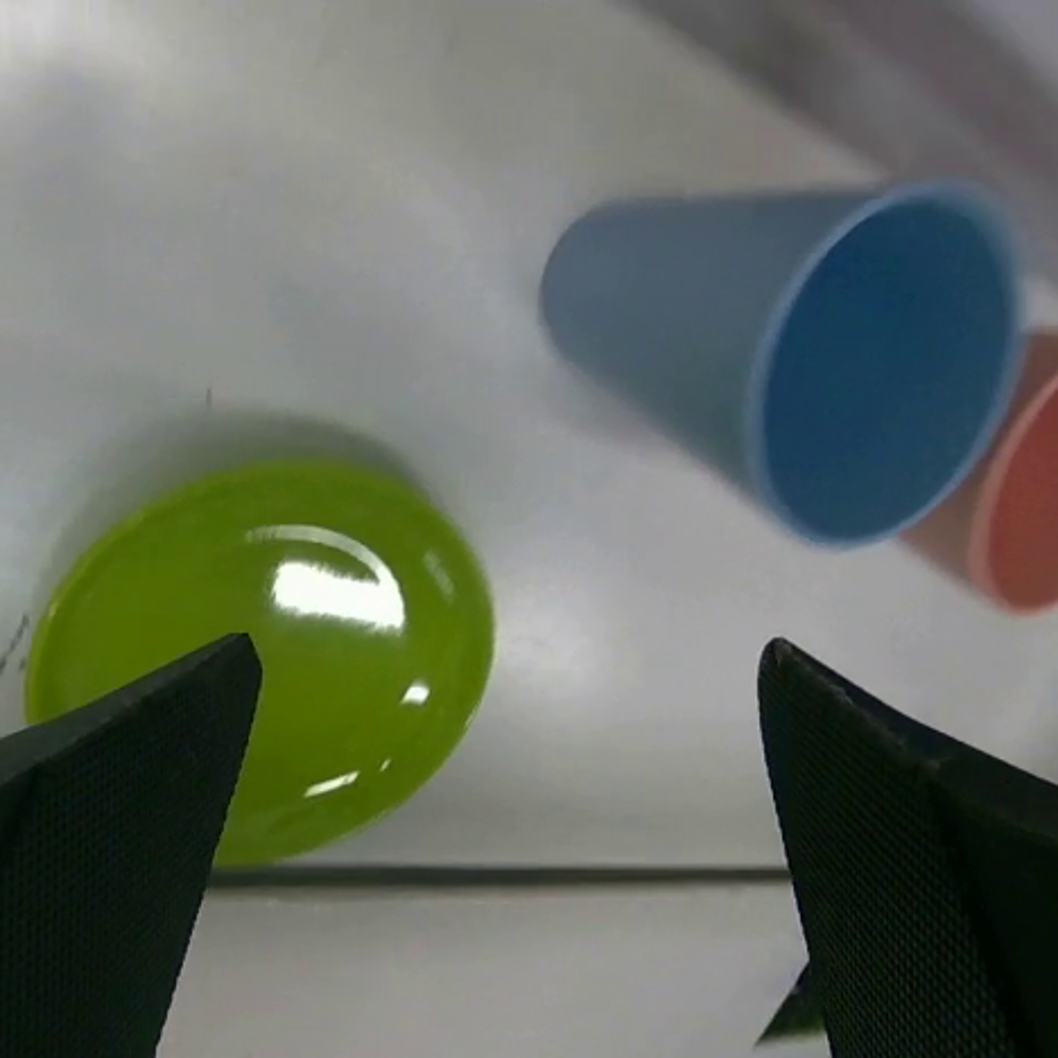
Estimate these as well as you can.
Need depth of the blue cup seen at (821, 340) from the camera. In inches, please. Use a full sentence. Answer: From the viewpoint of this photo, the blue cup seen at (821, 340) is 10.5in away.
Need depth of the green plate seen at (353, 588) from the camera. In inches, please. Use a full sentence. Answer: From the viewpoint of this photo, the green plate seen at (353, 588) is 11.7in away.
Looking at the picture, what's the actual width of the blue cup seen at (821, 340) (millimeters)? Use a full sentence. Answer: In reality, the blue cup seen at (821, 340) is 77mm wide.
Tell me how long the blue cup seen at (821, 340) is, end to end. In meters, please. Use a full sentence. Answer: Measured end to end, the blue cup seen at (821, 340) is approximately 0.117m.
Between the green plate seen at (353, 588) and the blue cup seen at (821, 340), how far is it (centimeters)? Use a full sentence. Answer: The green plate seen at (353, 588) lies at a distance from the blue cup seen at (821, 340) of about 16.9cm.
